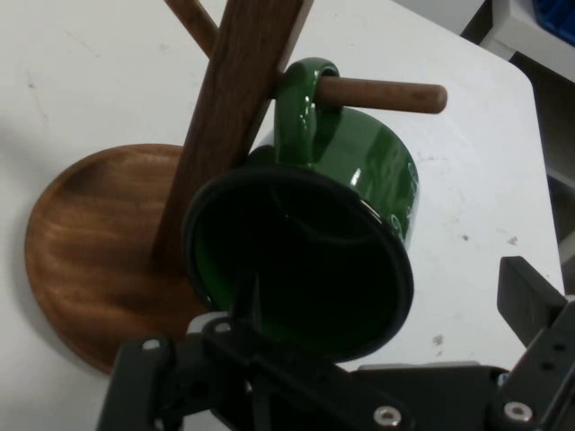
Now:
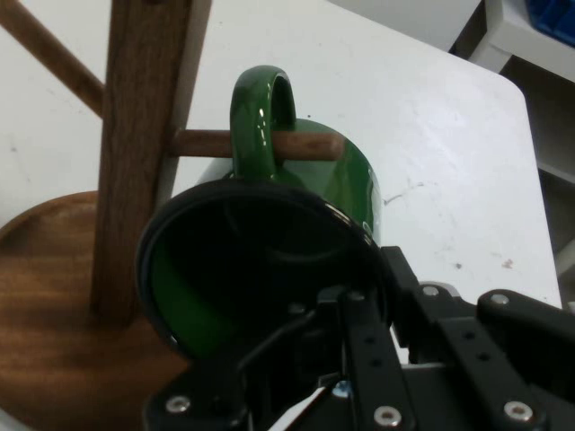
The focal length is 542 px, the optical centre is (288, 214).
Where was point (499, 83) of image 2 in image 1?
[509, 70]
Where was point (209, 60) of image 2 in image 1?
hidden
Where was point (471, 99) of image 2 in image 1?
[481, 82]
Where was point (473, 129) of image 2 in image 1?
[482, 111]
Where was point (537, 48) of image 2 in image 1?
[541, 46]
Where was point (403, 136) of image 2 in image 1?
hidden
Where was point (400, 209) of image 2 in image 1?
hidden
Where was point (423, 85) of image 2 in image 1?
[436, 64]
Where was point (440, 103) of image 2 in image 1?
[452, 83]
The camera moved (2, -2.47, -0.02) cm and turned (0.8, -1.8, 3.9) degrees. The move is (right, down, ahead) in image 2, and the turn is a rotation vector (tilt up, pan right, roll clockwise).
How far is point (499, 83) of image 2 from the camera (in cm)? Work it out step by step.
In image 1: (509, 70)
Lens distortion: small
Corrected for the turn = (509, 70) rotated by (-0.8, 1.8, -3.9) degrees = (518, 61)
Shift in y = 61 - 83 = -22 px
Pixels from centre = 61 - 214 = -153 px
Depth = (focal length × move down - pixels from centre × move ahead) / shift = (542 × (-2.47) - (-153) × (-0.02)) / (-22) = (-1338.74 - 3.06) / (-22) = -1341.8 / (-22) = 61.0 cm
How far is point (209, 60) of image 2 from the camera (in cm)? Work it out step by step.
In image 1: hidden, so can't triangulate
Estimated depth ≈ 46.9 cm
